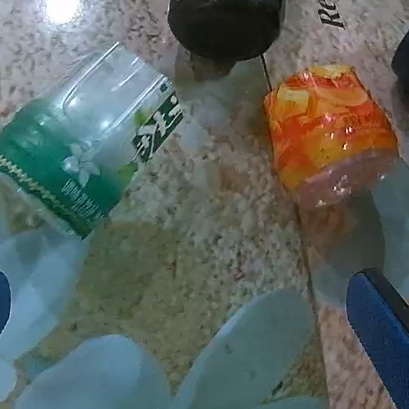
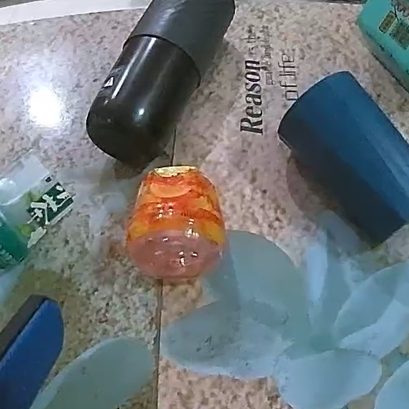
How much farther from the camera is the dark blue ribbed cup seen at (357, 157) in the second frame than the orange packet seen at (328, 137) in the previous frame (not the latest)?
115 mm

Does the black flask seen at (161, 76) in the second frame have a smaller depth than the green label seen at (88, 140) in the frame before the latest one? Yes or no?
no

